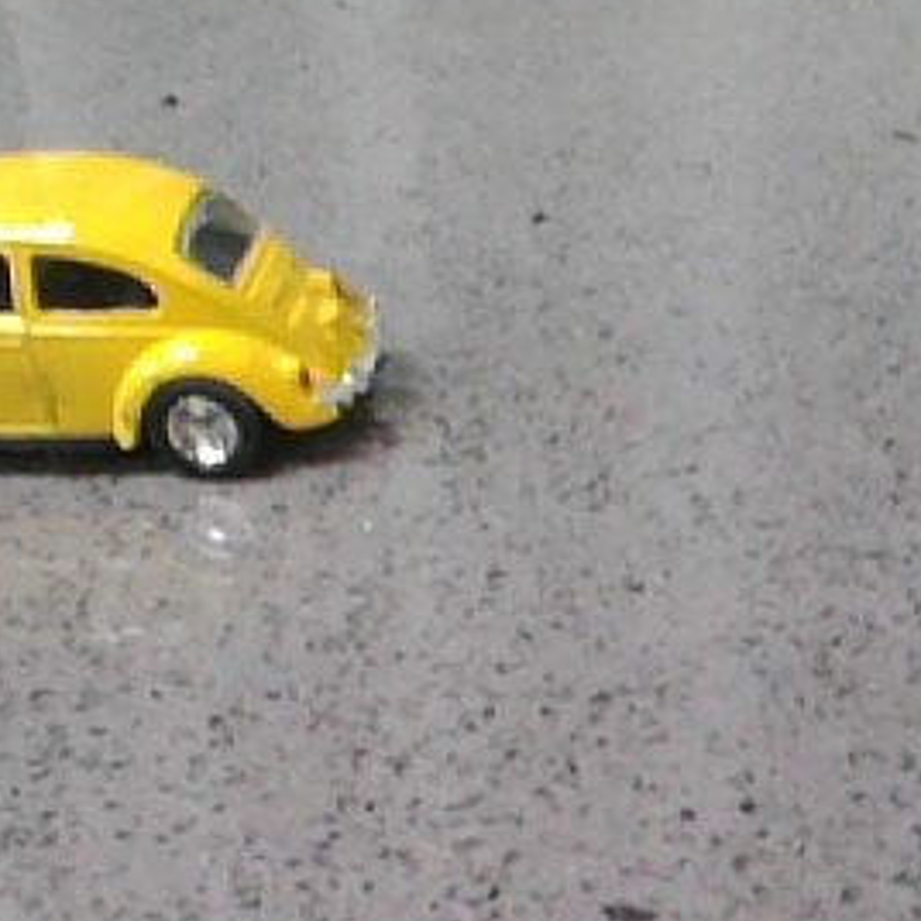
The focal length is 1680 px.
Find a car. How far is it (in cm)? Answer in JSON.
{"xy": [70, 297], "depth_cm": 25.7}
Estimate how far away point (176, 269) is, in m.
0.255
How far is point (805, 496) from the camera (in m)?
0.260
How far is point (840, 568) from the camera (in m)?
0.244
